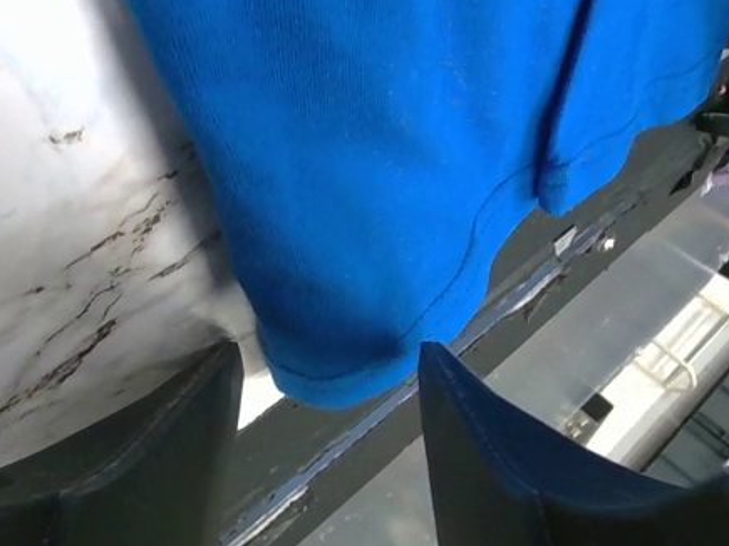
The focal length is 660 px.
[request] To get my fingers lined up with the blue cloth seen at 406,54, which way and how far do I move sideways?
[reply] right: 16 millimeters
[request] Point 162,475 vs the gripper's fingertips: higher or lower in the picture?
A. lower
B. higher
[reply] A
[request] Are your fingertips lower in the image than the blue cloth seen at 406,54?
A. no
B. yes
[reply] B
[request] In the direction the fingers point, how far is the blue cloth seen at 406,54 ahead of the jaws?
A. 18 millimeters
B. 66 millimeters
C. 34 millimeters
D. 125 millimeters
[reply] A
